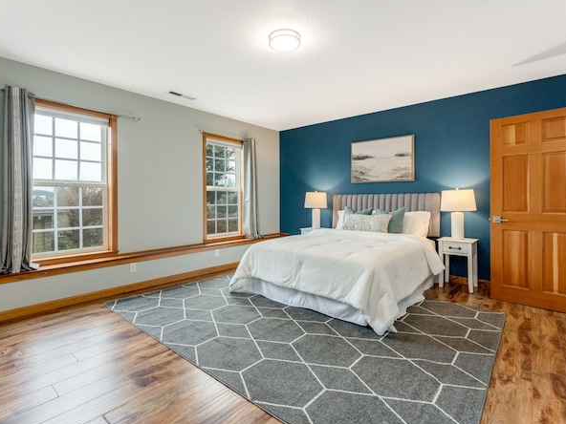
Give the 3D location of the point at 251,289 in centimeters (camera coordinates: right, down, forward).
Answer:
(-39, 96, 363)

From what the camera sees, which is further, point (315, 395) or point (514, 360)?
point (514, 360)

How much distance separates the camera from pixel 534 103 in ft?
11.4

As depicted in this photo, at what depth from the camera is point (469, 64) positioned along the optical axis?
3.04m

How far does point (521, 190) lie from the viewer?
315 cm

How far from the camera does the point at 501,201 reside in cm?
327

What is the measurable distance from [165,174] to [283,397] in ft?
11.4

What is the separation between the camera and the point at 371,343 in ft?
7.74

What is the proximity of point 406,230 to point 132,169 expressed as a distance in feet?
12.5

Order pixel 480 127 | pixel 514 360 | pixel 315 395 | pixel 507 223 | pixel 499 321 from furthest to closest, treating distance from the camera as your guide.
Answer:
1. pixel 480 127
2. pixel 507 223
3. pixel 499 321
4. pixel 514 360
5. pixel 315 395

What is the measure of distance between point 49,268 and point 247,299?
212 centimetres

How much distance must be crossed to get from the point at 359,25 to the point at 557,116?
227 centimetres

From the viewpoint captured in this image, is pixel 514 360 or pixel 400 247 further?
pixel 400 247

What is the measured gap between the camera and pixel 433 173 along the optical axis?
14.0ft

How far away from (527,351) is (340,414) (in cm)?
162

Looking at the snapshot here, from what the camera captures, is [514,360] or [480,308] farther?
[480,308]

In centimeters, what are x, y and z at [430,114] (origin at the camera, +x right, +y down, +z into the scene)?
(216, -144, 426)

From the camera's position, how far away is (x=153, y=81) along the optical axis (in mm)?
3511

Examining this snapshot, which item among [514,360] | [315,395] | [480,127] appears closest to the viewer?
[315,395]

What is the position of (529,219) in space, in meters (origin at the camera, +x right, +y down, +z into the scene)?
(2.59, 0.07, 3.09)

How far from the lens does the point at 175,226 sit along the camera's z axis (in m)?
4.40

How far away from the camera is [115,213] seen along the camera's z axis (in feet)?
12.2

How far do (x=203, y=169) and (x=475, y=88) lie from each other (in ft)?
13.1
